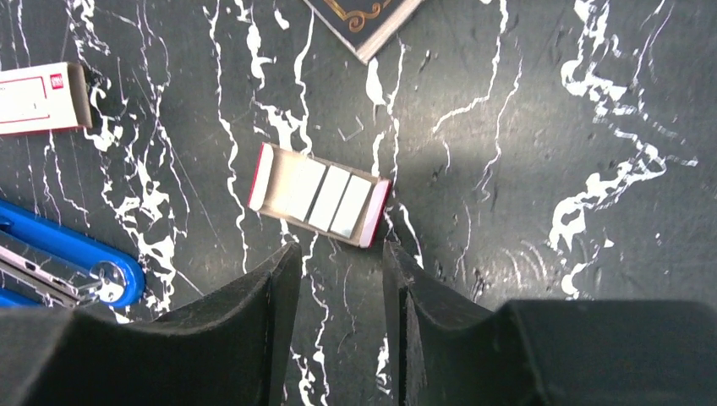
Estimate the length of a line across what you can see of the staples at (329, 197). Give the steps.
True size ≈ 3.6 cm
Edge pixels: (318, 226), (340, 169)
Size in pixels = sqrt((340 - 318)^2 + (226 - 169)^2) = 61 px
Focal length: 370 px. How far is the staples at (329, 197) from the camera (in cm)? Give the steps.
Distance from the camera = focal length * true size / size in pixels = 370 * 3.6 / 61 = 21.8 cm
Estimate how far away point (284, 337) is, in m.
0.116
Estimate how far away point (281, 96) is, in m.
0.211
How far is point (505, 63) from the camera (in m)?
0.185
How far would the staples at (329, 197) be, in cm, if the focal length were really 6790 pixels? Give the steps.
Distance from the camera = focal length * true size / size in pixels = 6790 * 3.6 / 61 = 400.7 cm
